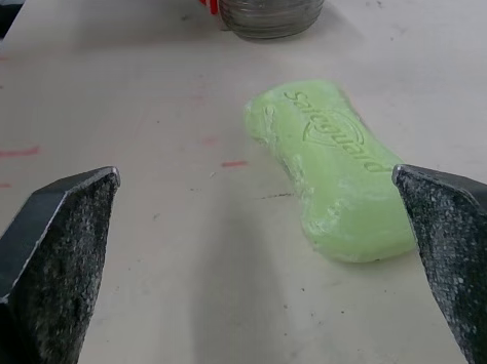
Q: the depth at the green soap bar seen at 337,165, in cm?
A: 14.5 centimeters
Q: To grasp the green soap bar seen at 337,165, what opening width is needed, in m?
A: 0.039 meters
